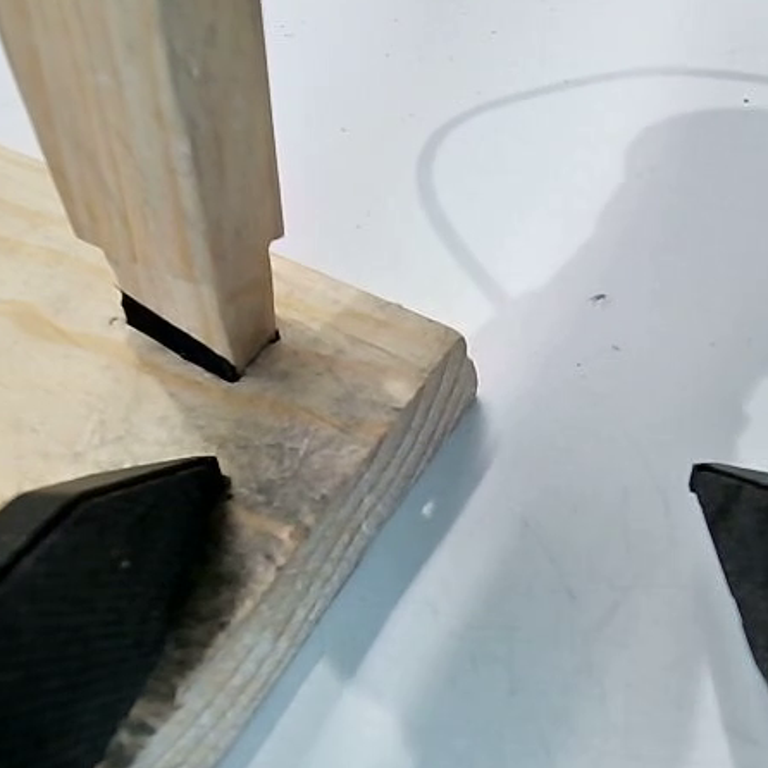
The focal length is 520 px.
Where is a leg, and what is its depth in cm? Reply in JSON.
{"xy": [166, 162], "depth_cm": 7.7}
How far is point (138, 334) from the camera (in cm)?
11.4
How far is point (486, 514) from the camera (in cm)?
12.0
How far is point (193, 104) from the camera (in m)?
0.07
